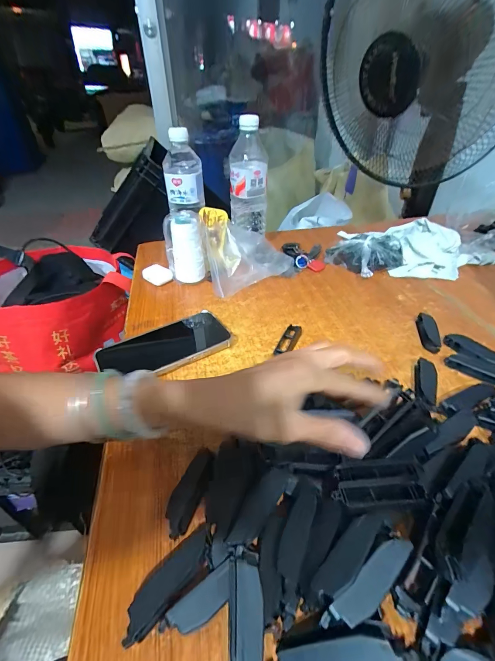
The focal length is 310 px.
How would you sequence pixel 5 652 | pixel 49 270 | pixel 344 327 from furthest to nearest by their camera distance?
1. pixel 49 270
2. pixel 344 327
3. pixel 5 652

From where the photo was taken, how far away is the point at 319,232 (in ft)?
2.419

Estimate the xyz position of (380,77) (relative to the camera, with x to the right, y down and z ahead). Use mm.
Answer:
(255, -487, 628)

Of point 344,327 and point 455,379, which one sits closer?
point 455,379

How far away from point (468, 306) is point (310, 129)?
205.7cm

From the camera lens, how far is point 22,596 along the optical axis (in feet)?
0.802

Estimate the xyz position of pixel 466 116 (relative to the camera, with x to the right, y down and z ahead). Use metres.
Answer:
(0.426, -0.416, 0.635)

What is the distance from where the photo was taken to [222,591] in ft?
0.657

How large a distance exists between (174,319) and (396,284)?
1.243 feet

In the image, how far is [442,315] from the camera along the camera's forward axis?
473mm

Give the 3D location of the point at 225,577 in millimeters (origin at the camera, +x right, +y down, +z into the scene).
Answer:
(-15, 165, 205)

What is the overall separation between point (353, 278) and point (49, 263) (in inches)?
24.32

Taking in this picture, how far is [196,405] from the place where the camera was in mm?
226

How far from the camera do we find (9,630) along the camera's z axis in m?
0.268

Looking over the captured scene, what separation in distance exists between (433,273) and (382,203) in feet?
2.641

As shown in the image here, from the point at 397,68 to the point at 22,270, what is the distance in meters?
0.837

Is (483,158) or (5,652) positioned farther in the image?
(483,158)

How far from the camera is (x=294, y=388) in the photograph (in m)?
0.216

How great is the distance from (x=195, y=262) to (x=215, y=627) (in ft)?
1.480

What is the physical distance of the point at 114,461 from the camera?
29.0 cm

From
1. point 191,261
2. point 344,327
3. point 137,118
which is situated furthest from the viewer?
point 137,118

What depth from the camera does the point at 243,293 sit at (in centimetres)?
51.8
